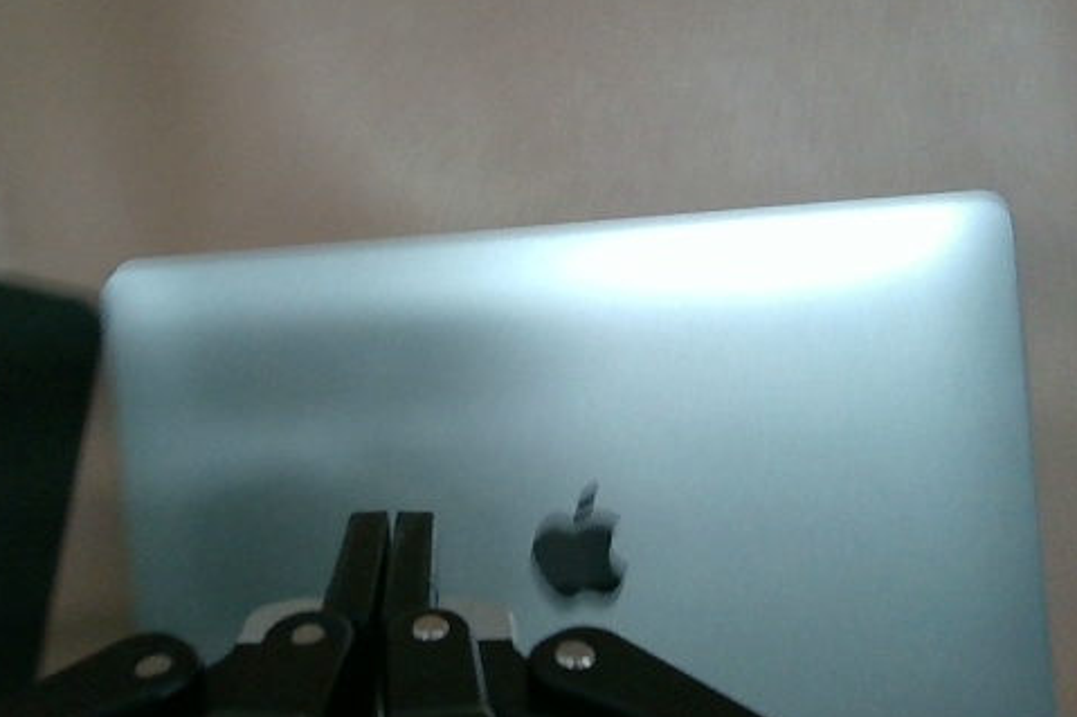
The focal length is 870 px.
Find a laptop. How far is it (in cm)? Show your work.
Pixel: (763, 405)
Edge pixels: (131, 548), (1034, 475)
Size in the image = √((1034 - 131)² + (548 - 475)²) = 906 px
Actual size ≈ 30.5 cm
Depth = focal length × actual size / size in the image = 870 × 30.5 / 906 = 29.3 cm
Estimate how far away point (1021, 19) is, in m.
0.289
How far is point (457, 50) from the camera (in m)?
0.300
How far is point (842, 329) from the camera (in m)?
0.288
